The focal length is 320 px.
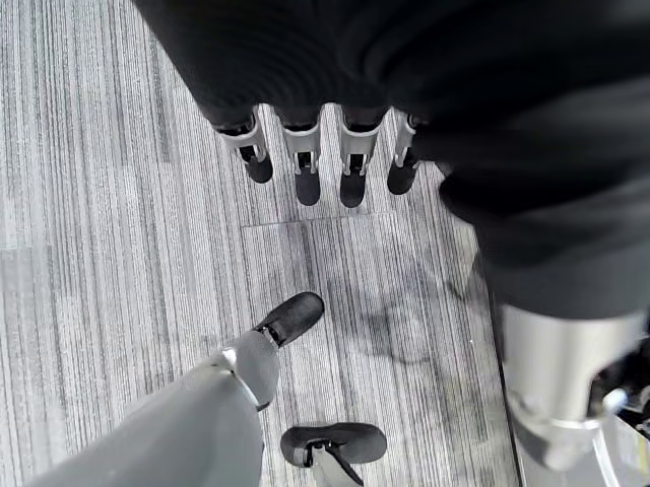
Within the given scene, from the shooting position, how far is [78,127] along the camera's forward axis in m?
0.553

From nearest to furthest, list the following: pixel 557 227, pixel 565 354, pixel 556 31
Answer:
pixel 556 31
pixel 557 227
pixel 565 354

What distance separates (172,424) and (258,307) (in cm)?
39.4

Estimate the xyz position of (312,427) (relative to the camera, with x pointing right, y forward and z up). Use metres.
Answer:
(-0.034, 0.543, -0.282)

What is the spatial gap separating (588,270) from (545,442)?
7.8 centimetres

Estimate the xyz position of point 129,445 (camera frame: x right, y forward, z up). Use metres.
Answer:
(-0.088, 0.139, -0.080)

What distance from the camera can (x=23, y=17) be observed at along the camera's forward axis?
54.5 centimetres

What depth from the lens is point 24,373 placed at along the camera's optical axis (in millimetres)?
531

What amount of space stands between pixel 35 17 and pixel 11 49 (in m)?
0.071

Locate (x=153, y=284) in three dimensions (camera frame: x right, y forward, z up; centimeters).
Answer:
(-30.8, 54.9, -3.8)

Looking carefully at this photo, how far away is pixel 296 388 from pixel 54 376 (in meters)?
0.409

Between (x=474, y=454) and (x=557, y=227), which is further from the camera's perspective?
(x=474, y=454)

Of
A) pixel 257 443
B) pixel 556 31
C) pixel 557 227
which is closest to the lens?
pixel 556 31

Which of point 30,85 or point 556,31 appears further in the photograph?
point 30,85

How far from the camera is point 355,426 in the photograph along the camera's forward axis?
1.811 ft

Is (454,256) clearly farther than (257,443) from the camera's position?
Yes

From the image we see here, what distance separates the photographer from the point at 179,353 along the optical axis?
54.7 cm

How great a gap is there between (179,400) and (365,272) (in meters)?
0.422

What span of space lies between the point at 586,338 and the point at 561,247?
3.0cm

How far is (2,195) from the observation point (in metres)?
0.532

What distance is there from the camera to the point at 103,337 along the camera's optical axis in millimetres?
544

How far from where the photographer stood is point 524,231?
0.071 m

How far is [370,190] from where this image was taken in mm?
590
